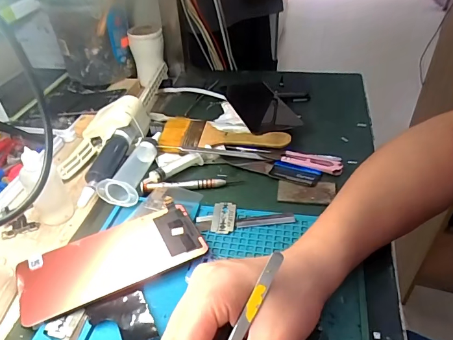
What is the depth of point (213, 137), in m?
0.456
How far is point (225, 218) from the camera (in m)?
0.362
